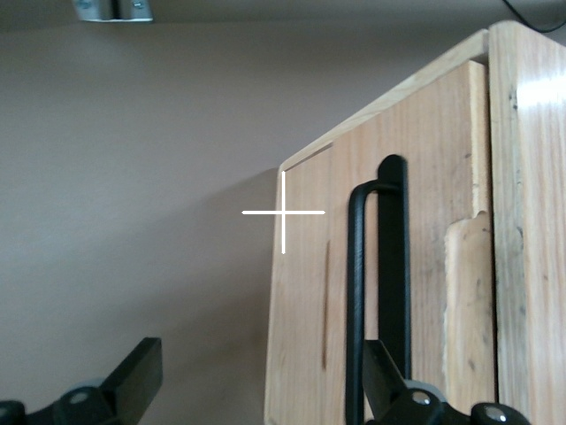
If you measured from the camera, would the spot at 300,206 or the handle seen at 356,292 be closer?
handle seen at 356,292
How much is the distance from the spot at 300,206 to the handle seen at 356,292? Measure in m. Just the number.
0.192
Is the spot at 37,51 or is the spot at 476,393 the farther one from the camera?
spot at 37,51
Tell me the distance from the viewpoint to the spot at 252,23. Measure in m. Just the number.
0.473
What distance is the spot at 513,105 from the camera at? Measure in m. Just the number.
0.166
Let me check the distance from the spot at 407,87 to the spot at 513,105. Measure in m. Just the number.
0.073
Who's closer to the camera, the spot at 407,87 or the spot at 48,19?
spot at 407,87
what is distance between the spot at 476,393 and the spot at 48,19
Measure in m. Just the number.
0.513
